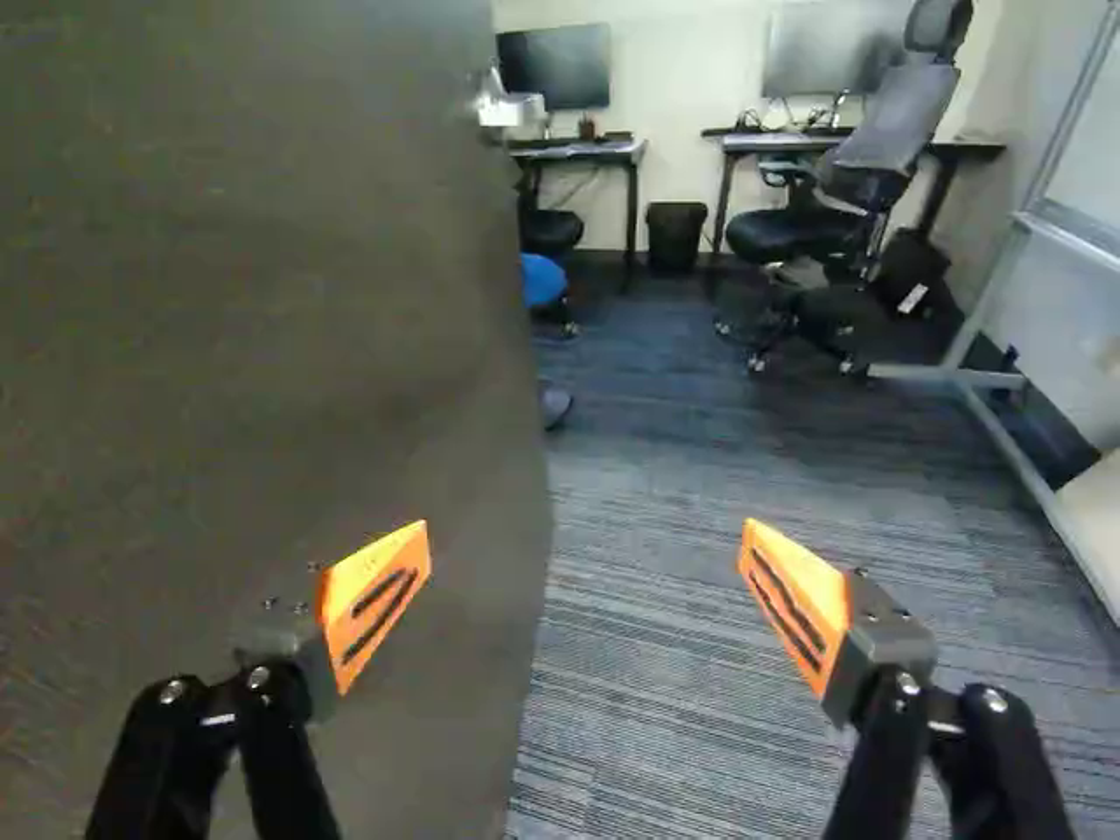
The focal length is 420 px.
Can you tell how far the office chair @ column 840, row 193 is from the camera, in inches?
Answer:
63.9 in.
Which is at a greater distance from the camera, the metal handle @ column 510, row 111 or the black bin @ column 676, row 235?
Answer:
The black bin.
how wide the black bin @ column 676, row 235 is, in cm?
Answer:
32.0 cm.
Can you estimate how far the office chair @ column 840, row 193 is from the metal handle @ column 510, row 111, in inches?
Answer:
65.6 in.
